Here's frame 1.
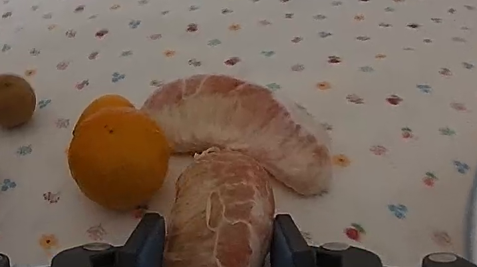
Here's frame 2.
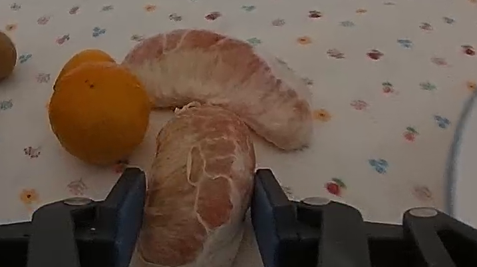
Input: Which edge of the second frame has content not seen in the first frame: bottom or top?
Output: Bottom
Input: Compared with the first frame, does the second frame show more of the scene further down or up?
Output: Down
